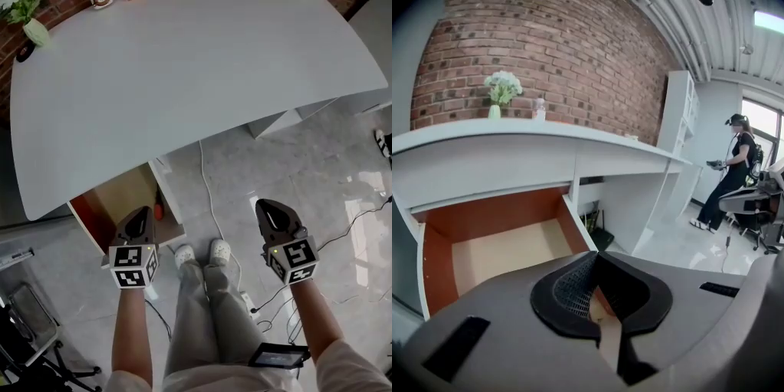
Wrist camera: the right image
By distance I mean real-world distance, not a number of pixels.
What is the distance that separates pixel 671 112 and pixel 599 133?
1589 mm

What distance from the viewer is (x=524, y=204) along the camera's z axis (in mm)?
201

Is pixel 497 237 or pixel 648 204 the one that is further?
pixel 648 204

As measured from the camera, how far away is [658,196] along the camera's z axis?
0.560 meters

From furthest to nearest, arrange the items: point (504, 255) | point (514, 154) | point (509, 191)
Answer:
1. point (504, 255)
2. point (509, 191)
3. point (514, 154)

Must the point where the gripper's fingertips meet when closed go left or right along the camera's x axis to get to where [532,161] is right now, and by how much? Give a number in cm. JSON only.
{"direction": "left", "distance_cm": 9.5}

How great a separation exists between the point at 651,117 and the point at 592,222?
136.2 centimetres

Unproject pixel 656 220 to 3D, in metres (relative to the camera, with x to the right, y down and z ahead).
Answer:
(0.578, 0.207, 0.877)

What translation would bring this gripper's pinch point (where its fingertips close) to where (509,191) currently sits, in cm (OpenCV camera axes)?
(-13.5, -5.9, 4.8)

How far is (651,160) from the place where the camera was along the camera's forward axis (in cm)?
36.5

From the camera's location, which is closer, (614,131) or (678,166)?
(678,166)

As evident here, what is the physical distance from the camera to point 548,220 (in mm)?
285

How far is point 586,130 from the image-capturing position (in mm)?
125

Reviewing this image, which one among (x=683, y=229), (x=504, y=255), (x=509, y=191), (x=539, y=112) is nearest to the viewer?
(x=509, y=191)

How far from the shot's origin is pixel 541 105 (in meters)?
0.473

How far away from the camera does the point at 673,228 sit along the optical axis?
1137 millimetres

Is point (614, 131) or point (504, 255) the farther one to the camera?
point (614, 131)

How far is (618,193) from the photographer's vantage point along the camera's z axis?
79.0cm

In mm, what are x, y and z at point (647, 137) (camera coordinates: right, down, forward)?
(702, -698, 1199)

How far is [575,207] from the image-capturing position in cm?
23.1

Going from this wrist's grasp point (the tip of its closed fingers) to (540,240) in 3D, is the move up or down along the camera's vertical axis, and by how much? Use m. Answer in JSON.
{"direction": "down", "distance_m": 0.049}

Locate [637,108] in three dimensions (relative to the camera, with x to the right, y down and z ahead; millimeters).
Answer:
(471, -856, 915)

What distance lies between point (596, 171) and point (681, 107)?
1.549 m

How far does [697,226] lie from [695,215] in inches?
15.28

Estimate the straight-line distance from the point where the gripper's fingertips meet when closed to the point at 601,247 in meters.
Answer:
0.755

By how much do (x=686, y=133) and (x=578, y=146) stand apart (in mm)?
2327

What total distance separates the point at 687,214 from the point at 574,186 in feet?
6.830
